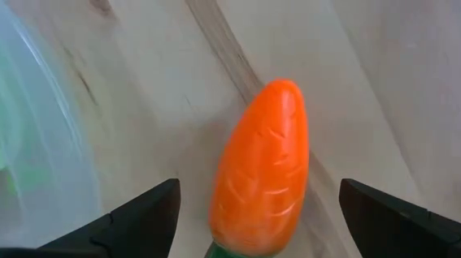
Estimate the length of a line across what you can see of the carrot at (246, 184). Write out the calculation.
Real size ≈ 3.6 cm
Endpoints: (216, 178), (303, 196)
Size in pixels = √((303 - 216)² + (196 - 178)²) = 89 px
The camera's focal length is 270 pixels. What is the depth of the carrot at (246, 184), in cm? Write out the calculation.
Distance = focal length · real size / size in pixels = 270 · 3.6 / 89 = 10.9 cm
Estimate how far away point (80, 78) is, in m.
0.134
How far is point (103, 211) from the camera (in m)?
0.146
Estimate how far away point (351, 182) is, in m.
0.102
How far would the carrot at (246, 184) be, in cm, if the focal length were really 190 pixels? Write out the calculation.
Distance = focal length · real size / size in pixels = 190 · 3.6 / 89 = 7.7 cm
